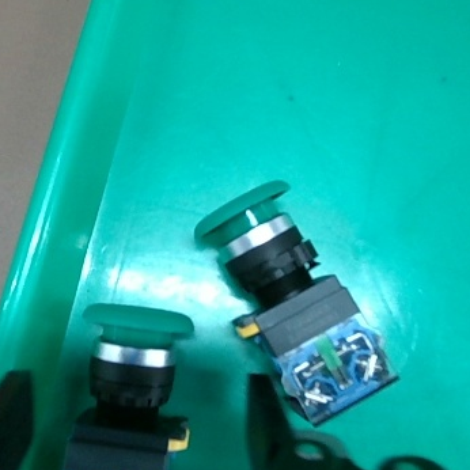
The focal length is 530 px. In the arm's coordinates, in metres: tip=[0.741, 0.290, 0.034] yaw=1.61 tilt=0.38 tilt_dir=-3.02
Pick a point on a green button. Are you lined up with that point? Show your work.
Green button: at (127, 416)
Spot straight below the gripper: (145, 396)
Error right in the picture ≈ -0.006 m
Error up in the picture ≈ -0.007 m
Picture right, in the arm's axes = (cos(yaw), sin(yaw)) = (cos(1.61), sin(1.61)) = (-0.039, 0.999)
Picture up, in the arm's axes = (-sin(yaw), cos(yaw)) = (-0.999, -0.039)
Move = error right × picture right + error up × picture up = -0.006 × (-0.039, 0.999) + (-0.007) × (-0.999, -0.039) = (0.007, -0.006) m
New position = tip + move = (0.741, 0.290) + (0.007, -0.006) = (0.748, 0.284) m
Distance to move = √(0.007² + (-0.006)²) = 0.009 m
Lined up (within 0.02 m)? 0.009 < 0.02, so yes
